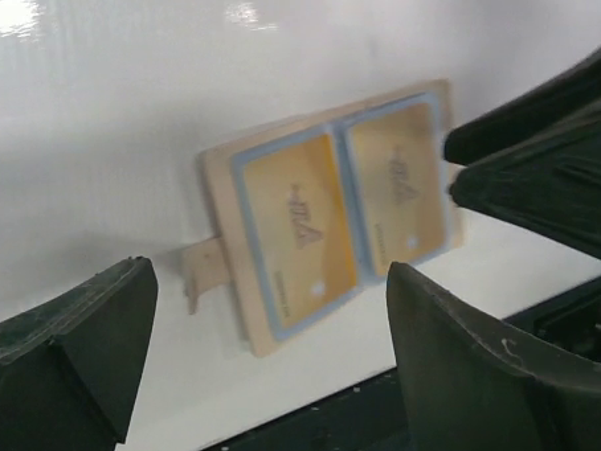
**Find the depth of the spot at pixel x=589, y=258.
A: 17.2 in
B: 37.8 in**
A: 17.2 in

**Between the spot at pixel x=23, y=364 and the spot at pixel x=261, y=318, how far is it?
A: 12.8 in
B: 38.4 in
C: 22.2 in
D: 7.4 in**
D: 7.4 in

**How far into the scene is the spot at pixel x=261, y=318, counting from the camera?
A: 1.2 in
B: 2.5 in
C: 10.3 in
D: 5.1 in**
C: 10.3 in

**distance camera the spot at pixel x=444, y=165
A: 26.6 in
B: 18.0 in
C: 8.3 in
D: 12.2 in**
D: 12.2 in

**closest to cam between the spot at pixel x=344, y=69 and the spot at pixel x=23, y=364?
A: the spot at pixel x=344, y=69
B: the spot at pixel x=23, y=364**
B: the spot at pixel x=23, y=364

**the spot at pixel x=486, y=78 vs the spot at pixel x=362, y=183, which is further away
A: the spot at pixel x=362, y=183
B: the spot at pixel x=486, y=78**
B: the spot at pixel x=486, y=78

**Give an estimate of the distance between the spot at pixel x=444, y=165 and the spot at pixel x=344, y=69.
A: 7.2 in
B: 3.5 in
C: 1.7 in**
B: 3.5 in

